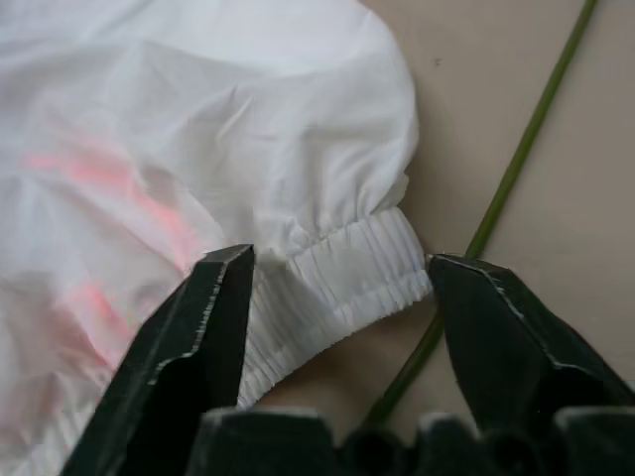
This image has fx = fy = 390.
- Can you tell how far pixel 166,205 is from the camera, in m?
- 0.114 m.
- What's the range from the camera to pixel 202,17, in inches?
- 6.2 in.
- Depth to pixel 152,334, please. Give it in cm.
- 6.3 cm.
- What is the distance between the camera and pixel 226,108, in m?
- 0.121 m.
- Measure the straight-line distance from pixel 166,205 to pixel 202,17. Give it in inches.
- 3.5 in.
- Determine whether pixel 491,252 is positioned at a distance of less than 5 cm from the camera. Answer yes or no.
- No.
